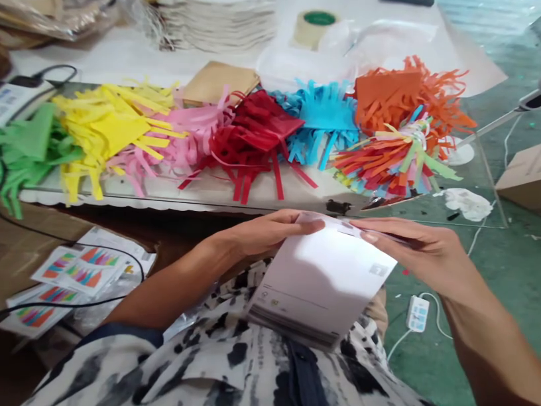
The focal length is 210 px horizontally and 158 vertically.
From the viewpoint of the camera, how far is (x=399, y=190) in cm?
32.6

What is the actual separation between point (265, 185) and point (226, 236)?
0.483 ft

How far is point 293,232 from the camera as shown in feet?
0.87

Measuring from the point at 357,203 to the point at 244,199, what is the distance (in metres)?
0.20

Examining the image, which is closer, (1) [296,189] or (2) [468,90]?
(1) [296,189]

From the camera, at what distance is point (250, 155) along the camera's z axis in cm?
38.3

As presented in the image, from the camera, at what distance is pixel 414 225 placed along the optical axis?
0.23m

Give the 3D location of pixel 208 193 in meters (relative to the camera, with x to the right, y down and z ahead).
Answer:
(-0.108, -0.022, 0.367)

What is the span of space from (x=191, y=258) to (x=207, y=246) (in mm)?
31

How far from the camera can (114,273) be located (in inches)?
30.56

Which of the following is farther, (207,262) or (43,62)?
(43,62)

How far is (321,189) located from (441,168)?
0.20 m

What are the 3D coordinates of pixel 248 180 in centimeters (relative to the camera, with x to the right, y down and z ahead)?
(-3.8, -5.1, 35.8)

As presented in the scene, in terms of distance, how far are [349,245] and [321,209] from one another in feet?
0.33

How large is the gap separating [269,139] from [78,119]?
321 mm

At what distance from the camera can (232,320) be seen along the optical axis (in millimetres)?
356

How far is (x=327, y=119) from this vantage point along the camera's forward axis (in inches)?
15.30

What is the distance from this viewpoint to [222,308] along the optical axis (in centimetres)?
43.8

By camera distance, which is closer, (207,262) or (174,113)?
(207,262)

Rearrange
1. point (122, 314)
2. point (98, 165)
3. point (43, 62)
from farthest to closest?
point (43, 62)
point (98, 165)
point (122, 314)

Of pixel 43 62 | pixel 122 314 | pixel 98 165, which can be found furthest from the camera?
pixel 43 62

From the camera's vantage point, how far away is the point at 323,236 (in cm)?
28.7

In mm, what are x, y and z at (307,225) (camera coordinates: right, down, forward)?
(49, 39, 271)
